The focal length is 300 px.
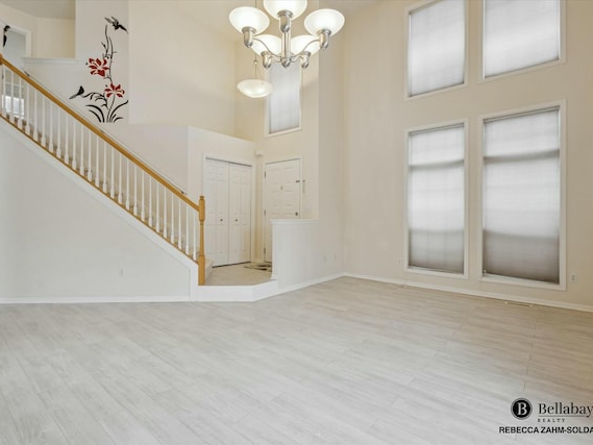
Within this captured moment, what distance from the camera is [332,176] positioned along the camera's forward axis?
6.51 metres

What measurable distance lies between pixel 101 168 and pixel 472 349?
19.9 ft

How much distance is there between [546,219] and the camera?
467cm

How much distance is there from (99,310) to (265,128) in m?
5.06

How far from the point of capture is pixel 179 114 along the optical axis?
6.82 m

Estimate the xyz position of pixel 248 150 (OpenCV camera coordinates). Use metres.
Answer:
(-1.17, -1.74, 7.28)

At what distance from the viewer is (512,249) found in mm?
4972

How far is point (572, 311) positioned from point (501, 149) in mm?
2566

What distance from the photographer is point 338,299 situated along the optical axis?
4.88 m

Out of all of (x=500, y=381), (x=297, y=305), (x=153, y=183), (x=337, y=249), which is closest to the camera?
(x=500, y=381)

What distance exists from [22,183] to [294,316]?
4.46 metres

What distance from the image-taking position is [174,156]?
19.4 feet

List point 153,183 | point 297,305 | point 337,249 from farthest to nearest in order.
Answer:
point 337,249 > point 153,183 > point 297,305

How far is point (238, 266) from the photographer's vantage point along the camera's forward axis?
6.70 m

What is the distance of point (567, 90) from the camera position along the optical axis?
4487mm

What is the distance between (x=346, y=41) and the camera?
6.70m

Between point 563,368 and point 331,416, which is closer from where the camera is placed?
point 331,416

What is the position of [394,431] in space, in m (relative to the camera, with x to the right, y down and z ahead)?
(0.60, 1.28, 1.88)

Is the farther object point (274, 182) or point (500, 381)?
point (274, 182)

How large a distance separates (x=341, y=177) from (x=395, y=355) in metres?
4.43

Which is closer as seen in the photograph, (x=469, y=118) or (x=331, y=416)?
(x=331, y=416)

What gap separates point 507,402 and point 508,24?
5.56 m

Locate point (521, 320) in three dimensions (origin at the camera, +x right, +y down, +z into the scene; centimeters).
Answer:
(288, 126, 399)
